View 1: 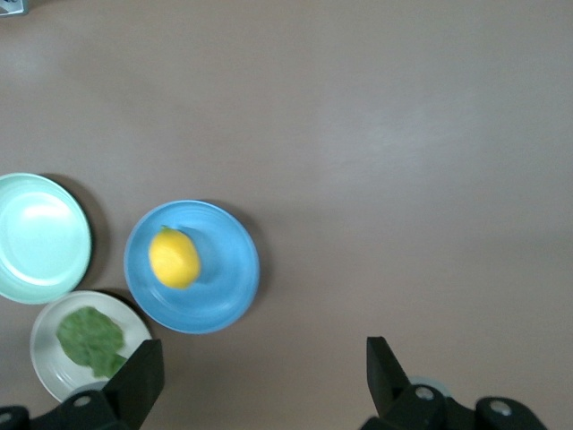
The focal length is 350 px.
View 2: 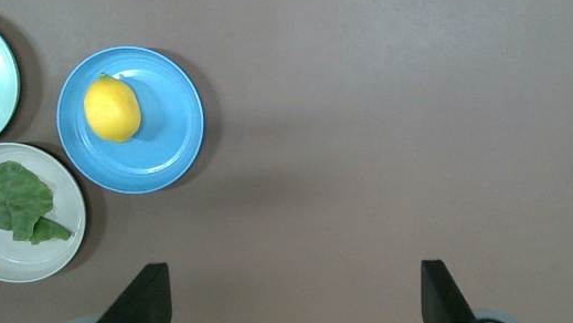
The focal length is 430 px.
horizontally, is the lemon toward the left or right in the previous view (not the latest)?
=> left
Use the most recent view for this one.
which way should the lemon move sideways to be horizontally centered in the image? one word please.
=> right
